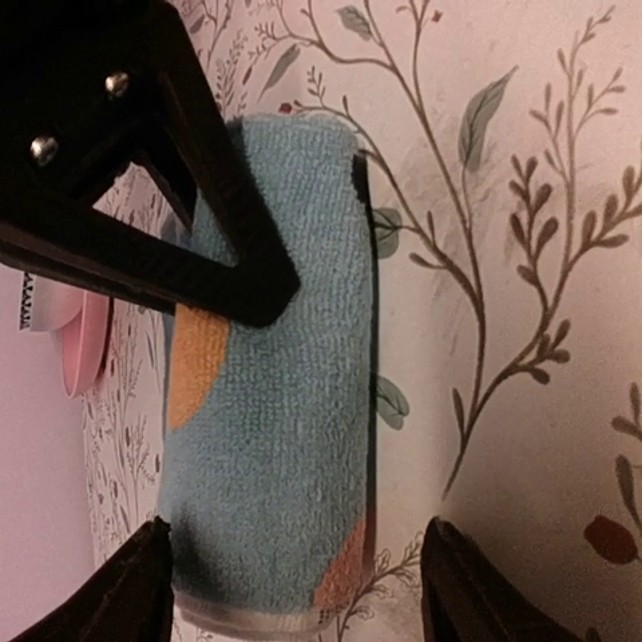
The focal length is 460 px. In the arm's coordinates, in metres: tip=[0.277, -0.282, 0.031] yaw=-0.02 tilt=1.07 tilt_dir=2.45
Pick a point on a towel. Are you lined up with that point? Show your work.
Towel: at (262, 504)
Going straight down, the gripper lands at: (297, 545)
Offset right in the image ≈ 0.000 m
Offset up in the image ≈ 0.011 m
Image right, in the arm's axes = (cos(yaw), sin(yaw)) = (cos(-0.02), sin(-0.02)) = (1.000, -0.020)
Image up, in the arm's axes = (-sin(yaw), cos(yaw)) = (0.020, 1.000)
Move = offset right × image right + offset up × image up = 0.000 × (1.000, -0.020) + 0.011 × (0.020, 1.000) = (0.000, 0.011) m
Goal = tip + move = (0.277, -0.282) + (0.000, 0.011) = (0.277, -0.271) m
Length of the move = √(0.000² + 0.011²) = 0.011 m
Lined up (within 0.02 m)? 0.011 < 0.02, so yes
